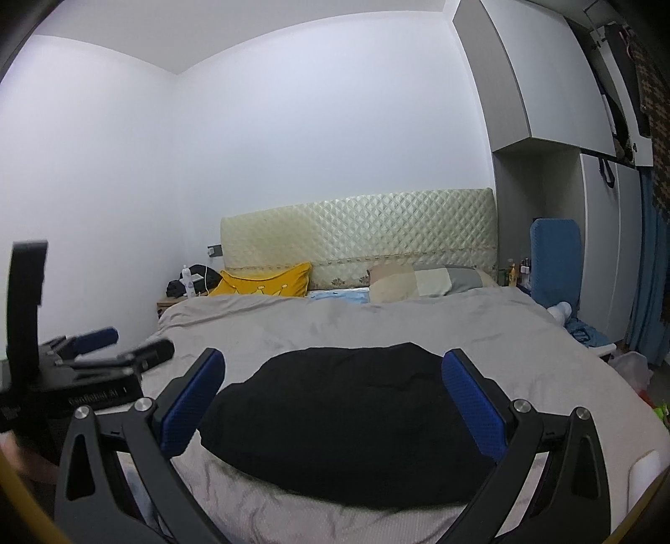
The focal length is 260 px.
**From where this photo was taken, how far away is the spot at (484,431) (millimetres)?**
68 millimetres

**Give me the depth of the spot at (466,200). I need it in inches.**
50.1 inches

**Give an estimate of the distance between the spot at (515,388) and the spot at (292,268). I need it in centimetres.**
129.6 centimetres

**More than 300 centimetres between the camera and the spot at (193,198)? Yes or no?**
No

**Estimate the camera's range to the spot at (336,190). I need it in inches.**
58.7 inches

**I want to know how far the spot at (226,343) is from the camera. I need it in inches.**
36.2 inches

